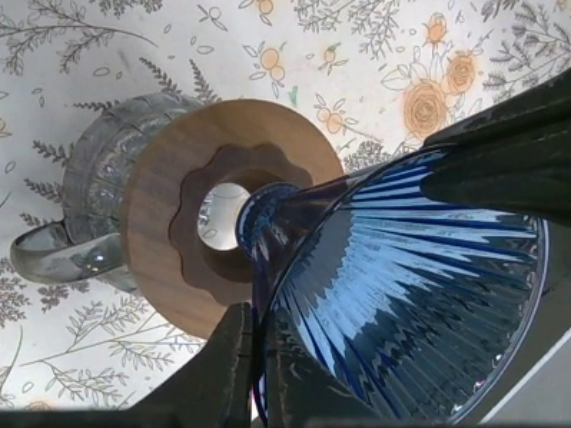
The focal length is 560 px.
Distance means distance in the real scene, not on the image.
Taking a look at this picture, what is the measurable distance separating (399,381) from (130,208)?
0.111 metres

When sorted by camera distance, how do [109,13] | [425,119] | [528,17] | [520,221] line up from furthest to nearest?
[528,17]
[425,119]
[109,13]
[520,221]

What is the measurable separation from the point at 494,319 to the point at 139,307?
0.699 ft

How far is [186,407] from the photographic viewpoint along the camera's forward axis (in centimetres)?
7.8

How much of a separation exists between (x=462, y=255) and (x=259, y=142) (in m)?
0.092

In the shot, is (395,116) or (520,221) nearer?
(520,221)

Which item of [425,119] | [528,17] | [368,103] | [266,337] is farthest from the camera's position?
[528,17]

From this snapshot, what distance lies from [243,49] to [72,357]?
0.202 metres

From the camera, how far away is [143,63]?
0.302 meters

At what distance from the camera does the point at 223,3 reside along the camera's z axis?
1.046 feet

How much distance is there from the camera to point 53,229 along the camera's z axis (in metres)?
0.274

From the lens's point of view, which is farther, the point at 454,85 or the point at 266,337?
the point at 454,85

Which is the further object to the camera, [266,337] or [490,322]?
[490,322]

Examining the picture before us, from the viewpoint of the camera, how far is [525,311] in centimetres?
16.7

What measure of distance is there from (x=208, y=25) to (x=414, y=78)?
0.154m

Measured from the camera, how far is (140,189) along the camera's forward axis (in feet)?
0.665

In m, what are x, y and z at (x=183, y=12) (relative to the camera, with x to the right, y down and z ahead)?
(-0.056, -0.110, 0.308)

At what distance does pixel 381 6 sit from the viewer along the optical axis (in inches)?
14.66

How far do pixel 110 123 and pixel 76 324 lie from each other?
0.374 ft

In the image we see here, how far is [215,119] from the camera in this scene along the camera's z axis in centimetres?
21.2

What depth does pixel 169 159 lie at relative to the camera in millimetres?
206

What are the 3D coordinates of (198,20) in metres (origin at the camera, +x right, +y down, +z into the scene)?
(-0.049, -0.107, 0.313)

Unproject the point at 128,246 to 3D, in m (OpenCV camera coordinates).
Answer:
(-0.058, 0.012, 0.204)
